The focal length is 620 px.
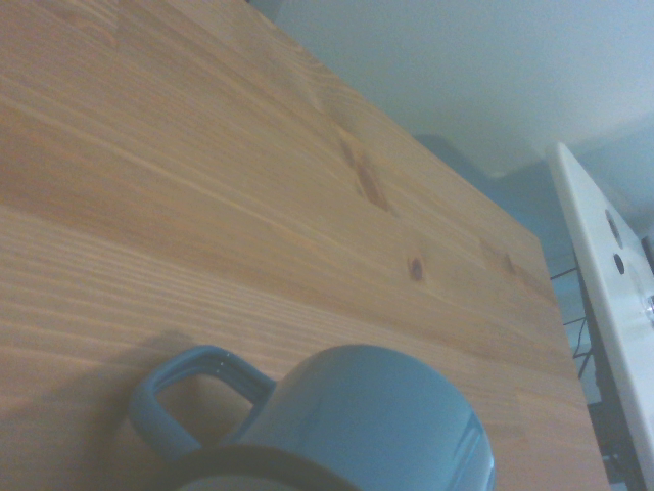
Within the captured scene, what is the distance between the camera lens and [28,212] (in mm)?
194

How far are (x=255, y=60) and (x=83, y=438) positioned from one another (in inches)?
9.00

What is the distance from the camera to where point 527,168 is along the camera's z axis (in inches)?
41.24

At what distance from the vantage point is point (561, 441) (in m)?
0.493

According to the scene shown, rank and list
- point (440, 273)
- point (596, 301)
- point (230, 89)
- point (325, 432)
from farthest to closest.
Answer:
point (596, 301) > point (440, 273) > point (230, 89) > point (325, 432)

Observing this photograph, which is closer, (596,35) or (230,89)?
(230,89)

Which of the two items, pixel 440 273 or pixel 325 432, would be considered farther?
pixel 440 273

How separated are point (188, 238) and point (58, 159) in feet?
0.184

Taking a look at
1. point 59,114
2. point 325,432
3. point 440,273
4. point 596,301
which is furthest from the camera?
point 596,301

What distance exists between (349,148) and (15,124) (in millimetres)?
222

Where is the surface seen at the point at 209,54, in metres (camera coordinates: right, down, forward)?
(-0.058, -0.095, 0.310)

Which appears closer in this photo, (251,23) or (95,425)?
(95,425)

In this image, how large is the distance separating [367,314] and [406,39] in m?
0.567

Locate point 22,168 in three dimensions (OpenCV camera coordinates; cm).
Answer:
(-9.7, -2.5, 19.9)

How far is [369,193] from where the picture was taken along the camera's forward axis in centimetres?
38.9

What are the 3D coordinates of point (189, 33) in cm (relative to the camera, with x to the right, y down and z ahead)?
(-6.7, -10.3, 30.4)

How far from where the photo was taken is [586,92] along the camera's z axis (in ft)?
2.971

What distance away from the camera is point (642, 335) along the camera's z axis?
33.24 inches

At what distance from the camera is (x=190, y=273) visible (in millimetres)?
239

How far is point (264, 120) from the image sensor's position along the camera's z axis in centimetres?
32.5

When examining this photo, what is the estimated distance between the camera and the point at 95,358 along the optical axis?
19.3 cm

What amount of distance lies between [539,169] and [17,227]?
98.2 centimetres

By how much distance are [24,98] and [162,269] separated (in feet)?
0.242
